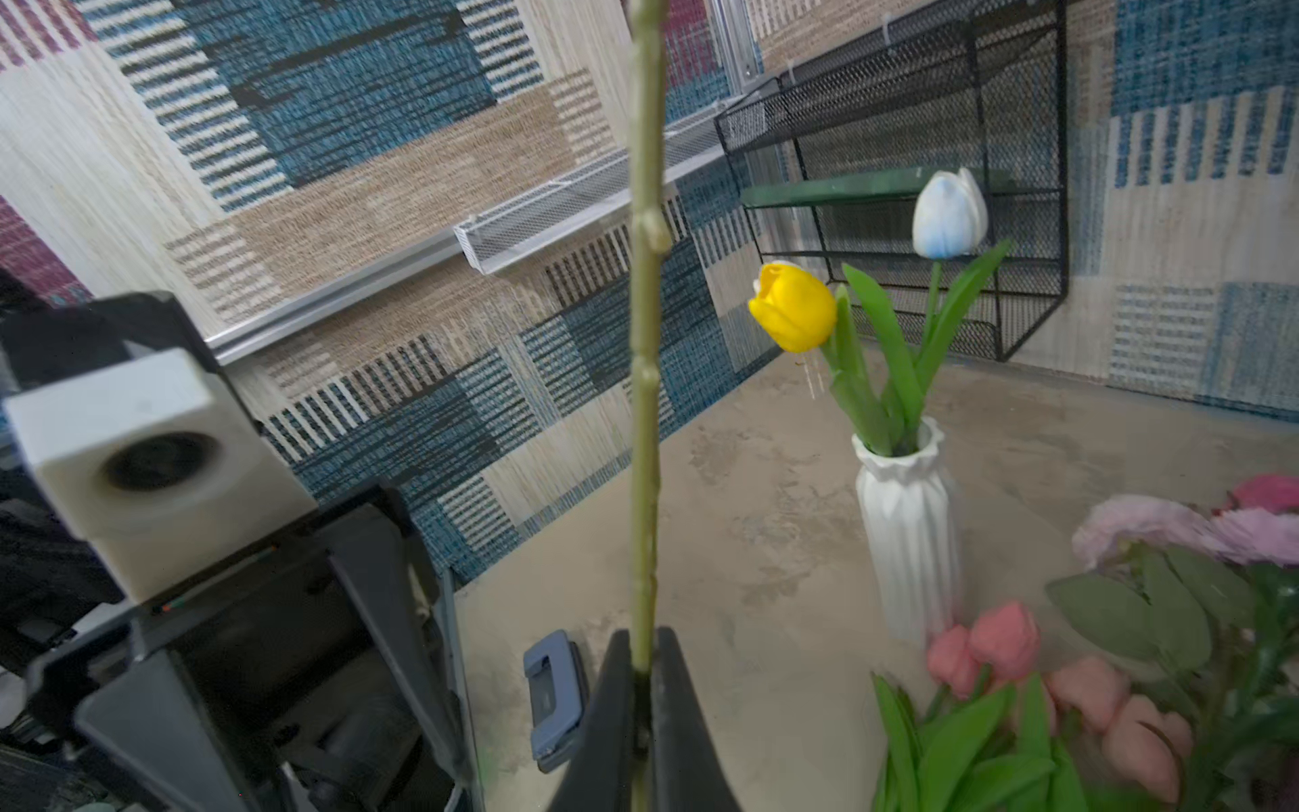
Toward the white ribbed vase, the white tulip located at 949,227 must move in the image in this vertical direction: down.
To get to the spot where the yellow tulip located at 795,311 is, the white tulip located at 949,227 should go, by the camera's axes, 0.094 metres to the left, 0.048 metres down and 0.029 metres back.
For it to be horizontally centred in the picture, the white ribbed vase would have to travel to the left.
